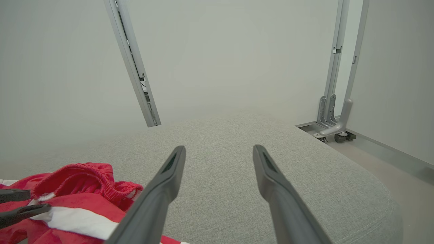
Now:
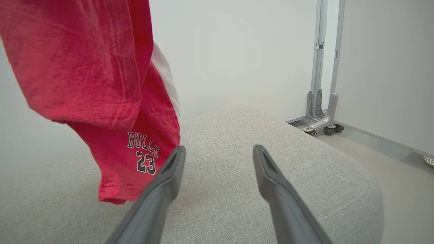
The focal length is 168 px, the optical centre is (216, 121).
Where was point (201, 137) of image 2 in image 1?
[212, 139]
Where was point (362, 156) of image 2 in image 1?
[374, 167]
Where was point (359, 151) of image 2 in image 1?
[371, 162]
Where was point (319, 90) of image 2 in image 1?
[333, 95]
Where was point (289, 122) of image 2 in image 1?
[299, 126]
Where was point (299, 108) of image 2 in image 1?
[310, 112]
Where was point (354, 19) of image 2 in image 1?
[376, 24]
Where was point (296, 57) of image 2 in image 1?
[312, 59]
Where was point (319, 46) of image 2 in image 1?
[337, 50]
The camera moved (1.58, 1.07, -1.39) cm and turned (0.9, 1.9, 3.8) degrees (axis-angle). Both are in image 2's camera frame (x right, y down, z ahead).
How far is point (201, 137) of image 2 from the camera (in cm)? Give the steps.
Same point in image 1: (212, 139)
Lens distortion: small
Without the rotation = (212, 139) rotated by (-0.9, -1.9, -3.8) degrees = (208, 142)
Shift in x = 208 - 201 = 7 px, too small to triangulate
Depth ~ 41.0 cm
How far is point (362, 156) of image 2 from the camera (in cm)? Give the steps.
Same point in image 1: (374, 167)
Lens distortion: too large to triangulate
Depth ~ 80.4 cm
